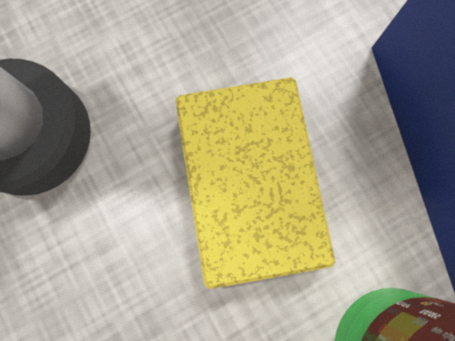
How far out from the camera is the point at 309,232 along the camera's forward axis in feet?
0.70

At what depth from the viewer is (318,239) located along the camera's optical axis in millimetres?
214

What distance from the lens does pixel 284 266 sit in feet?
0.69

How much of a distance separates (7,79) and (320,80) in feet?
0.62

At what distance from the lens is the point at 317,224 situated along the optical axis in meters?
0.22

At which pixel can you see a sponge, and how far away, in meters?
(252,183), 0.220 meters

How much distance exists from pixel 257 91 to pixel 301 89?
0.05m

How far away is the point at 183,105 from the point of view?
22.8 centimetres

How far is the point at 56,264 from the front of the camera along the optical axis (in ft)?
0.80

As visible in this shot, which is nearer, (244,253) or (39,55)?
(244,253)

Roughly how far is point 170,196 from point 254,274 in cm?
7.7

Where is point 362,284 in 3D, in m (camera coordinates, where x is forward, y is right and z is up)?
(0.242, 0.085, -0.072)

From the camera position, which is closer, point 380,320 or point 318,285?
point 380,320

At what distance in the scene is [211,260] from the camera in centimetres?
21.2

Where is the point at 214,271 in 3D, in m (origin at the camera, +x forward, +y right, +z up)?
(0.211, -0.007, -0.055)

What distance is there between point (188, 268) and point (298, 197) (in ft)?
0.28

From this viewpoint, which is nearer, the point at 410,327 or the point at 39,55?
the point at 410,327

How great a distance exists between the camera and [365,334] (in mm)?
197
